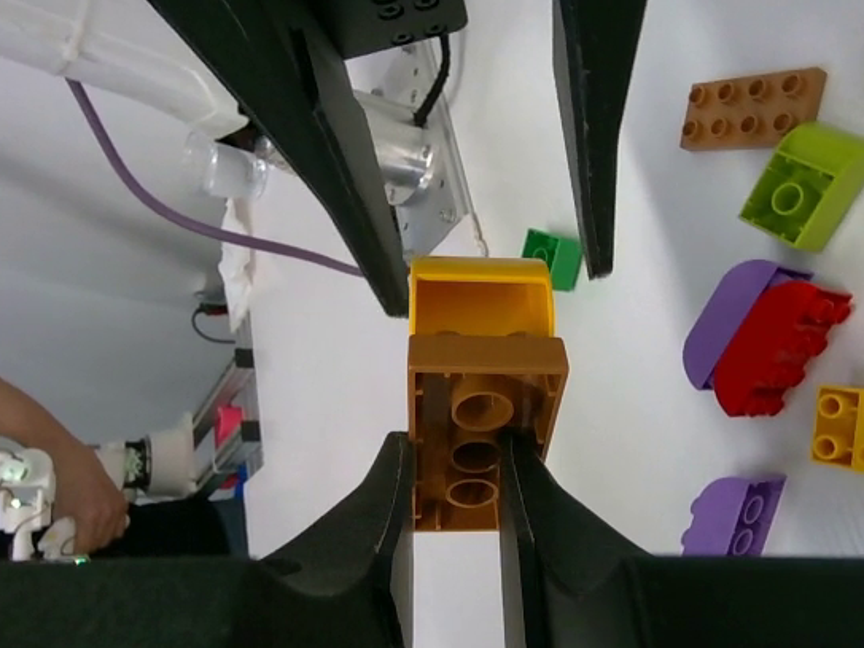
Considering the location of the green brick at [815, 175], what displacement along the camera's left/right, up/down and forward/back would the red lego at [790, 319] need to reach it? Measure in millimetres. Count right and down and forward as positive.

[+14, -59, +7]

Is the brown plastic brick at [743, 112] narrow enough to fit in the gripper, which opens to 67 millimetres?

yes

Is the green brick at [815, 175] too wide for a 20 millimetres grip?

yes

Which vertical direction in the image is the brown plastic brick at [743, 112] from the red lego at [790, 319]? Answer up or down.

up

